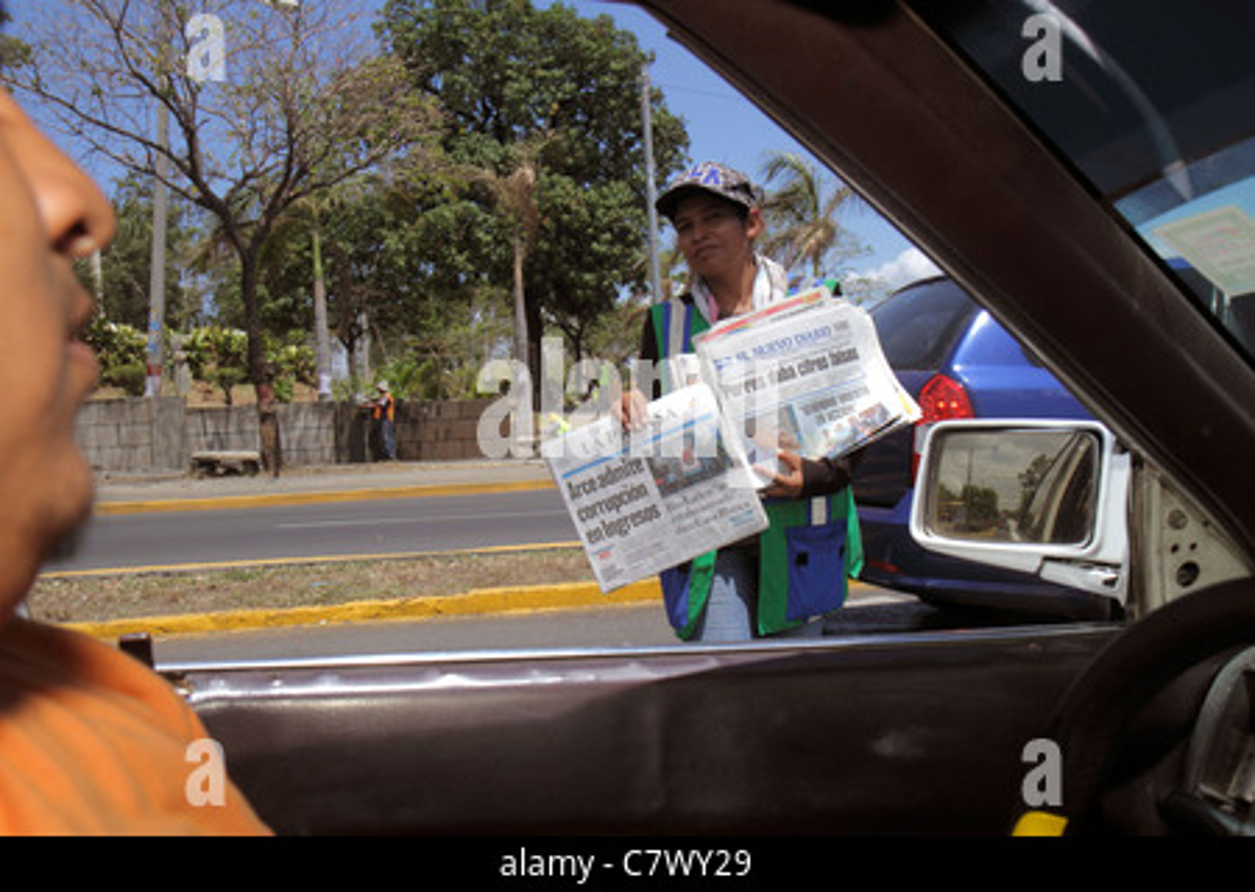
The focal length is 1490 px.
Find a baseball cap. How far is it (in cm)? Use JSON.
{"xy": [709, 185], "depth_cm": 287.1}
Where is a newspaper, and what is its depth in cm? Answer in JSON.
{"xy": [656, 486], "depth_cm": 271.0}
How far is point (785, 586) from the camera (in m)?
2.81
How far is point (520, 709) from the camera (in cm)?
235.5
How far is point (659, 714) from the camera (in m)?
2.35
